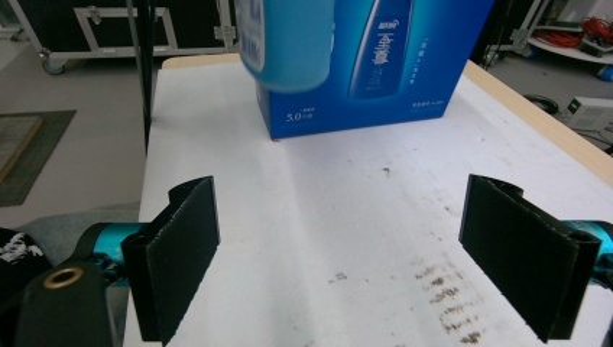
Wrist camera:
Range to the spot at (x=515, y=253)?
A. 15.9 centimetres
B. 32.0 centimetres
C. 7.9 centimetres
C
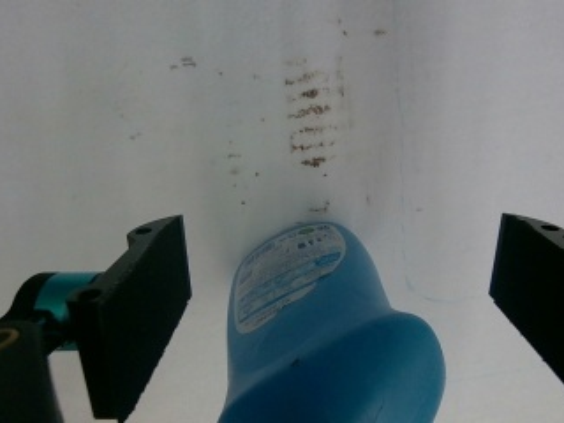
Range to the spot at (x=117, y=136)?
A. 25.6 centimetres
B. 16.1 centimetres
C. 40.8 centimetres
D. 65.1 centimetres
A
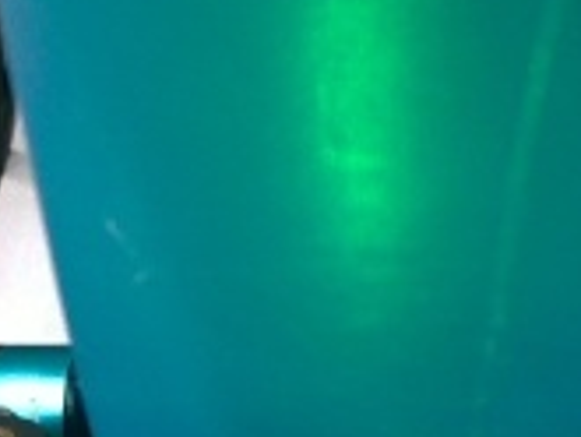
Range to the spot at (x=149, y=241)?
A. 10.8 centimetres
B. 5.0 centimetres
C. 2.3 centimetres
B
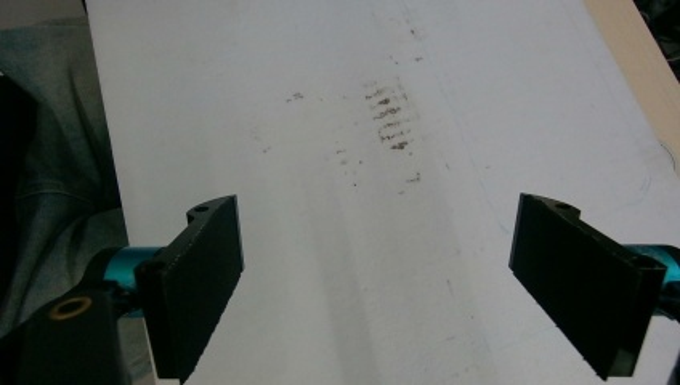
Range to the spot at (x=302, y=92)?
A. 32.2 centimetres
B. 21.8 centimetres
A
